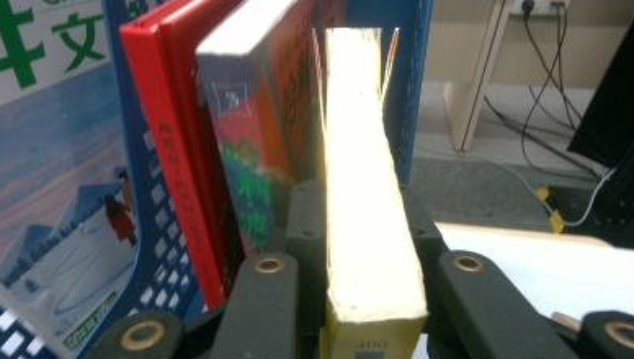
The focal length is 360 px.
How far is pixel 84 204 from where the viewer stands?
25.1cm

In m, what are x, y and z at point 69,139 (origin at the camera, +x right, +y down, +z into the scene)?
(-0.164, -0.026, 0.233)

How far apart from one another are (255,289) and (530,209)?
4.985 feet

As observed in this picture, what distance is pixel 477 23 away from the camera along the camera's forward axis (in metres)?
1.28

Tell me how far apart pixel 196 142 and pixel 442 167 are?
1.53 metres

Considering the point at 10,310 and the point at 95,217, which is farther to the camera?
the point at 95,217

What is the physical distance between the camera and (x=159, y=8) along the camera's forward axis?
4.45 inches

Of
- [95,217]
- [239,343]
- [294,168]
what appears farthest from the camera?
[95,217]

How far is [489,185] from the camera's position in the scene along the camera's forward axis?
56.84 inches

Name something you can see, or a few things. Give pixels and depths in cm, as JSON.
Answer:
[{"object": "red book", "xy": [174, 110], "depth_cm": 10.9}, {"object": "yellow-edged book", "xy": [355, 110], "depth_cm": 11.4}, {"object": "green-and-orange book", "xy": [250, 134], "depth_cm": 11.2}]

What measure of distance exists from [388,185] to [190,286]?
26.7 centimetres

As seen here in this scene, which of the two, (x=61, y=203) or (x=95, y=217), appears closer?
(x=61, y=203)

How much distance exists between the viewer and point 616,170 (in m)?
1.17

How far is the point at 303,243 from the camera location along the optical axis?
0.08m

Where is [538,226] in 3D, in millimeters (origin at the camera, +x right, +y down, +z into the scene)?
(799, 169, 1272)

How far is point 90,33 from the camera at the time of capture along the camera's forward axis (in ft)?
0.75

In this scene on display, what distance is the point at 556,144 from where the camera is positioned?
165.7cm

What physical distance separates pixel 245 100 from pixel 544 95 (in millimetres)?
2251
